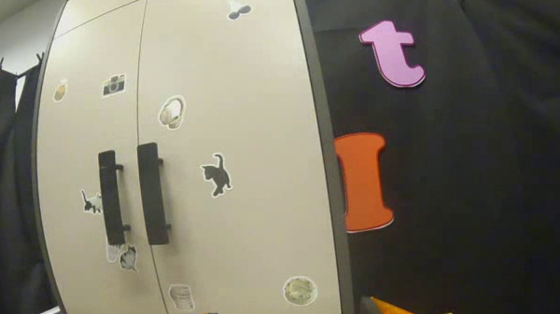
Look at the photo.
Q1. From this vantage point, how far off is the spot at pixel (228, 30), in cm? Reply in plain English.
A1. Depth: 41.5 centimeters.

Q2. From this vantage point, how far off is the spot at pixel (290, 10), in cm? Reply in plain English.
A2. Depth: 41.1 centimeters.

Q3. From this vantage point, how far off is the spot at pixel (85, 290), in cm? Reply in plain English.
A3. Depth: 39.2 centimeters.

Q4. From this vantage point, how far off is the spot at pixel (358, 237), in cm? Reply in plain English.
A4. Depth: 84.9 centimeters.

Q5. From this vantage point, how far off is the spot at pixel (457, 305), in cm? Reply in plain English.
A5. Depth: 77.7 centimeters.

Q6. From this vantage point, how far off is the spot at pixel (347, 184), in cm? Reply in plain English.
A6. Depth: 85.5 centimeters.

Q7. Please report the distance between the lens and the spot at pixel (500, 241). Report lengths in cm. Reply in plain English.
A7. Maybe 75.7 centimeters.

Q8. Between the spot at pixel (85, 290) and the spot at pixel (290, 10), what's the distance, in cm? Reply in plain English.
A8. Around 63.0 centimeters.

